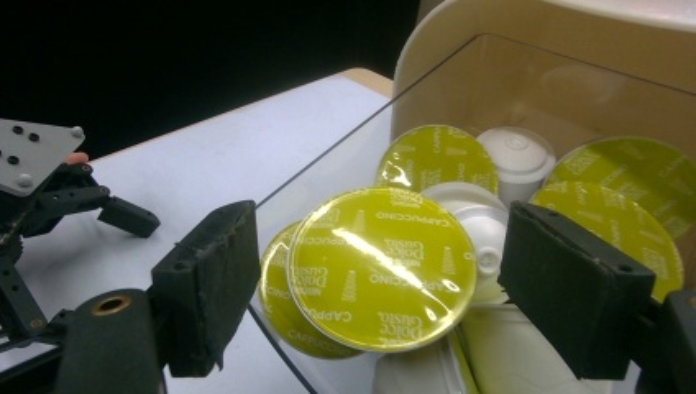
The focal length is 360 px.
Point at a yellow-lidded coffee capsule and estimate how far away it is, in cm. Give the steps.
Location: (383, 260)
Edge pixels: (288, 269), (475, 269)
Size in the image = 475 - 288 = 187 px
Actual size ≈ 5.2 cm
Distance from the camera = focal length · actual size / size in the image = 360 · 5.2 / 187 = 10.0 cm
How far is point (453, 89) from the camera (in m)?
0.185
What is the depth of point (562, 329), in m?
0.073
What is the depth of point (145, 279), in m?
0.269
